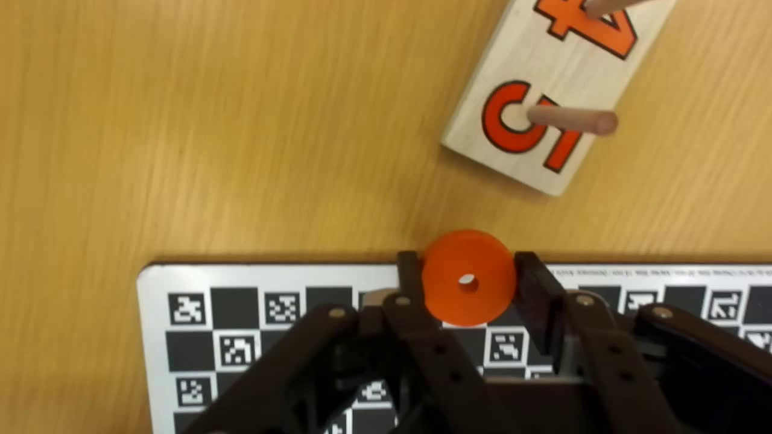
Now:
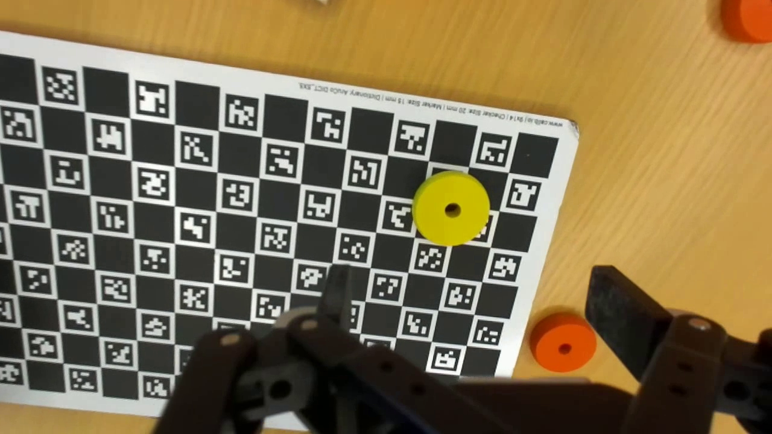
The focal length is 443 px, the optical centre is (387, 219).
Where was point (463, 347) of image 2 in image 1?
out of view
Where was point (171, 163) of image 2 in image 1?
hidden
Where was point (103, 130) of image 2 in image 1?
hidden
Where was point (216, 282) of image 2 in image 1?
out of view
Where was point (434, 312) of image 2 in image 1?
out of view
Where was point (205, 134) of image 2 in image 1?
hidden
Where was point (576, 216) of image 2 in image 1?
out of view
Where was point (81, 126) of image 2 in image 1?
hidden
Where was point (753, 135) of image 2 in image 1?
out of view
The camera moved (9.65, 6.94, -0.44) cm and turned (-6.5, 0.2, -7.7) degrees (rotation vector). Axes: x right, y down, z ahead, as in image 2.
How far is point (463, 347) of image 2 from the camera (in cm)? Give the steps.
Match in image 1: out of view, so can't triangulate
Depth ≈ 24.6 cm
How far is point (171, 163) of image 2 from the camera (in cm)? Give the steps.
Match in image 1: hidden, so can't triangulate
Depth ≈ 20.9 cm
